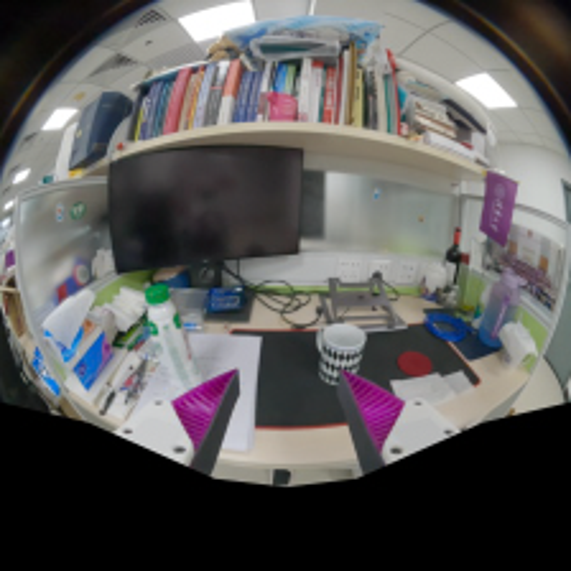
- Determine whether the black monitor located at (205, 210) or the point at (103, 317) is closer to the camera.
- the point at (103, 317)
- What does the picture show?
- A wide-angle view of an office desk with a monitor, a cup, bottles and papers, below a shelf full of books, with a gripper's two jaws in front.
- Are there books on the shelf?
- Yes, the shelf is filled with books.
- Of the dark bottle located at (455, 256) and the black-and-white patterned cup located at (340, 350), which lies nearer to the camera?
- the black-and-white patterned cup
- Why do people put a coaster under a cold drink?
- A coaster keeps moisture from the drink from marking the table.
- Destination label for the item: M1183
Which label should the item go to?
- The item should go to label M1183.
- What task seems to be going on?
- The gripper seems to be reaching toward the patterned cup on the desk, perhaps to pick it up.
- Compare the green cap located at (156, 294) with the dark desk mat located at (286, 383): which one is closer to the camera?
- the green cap
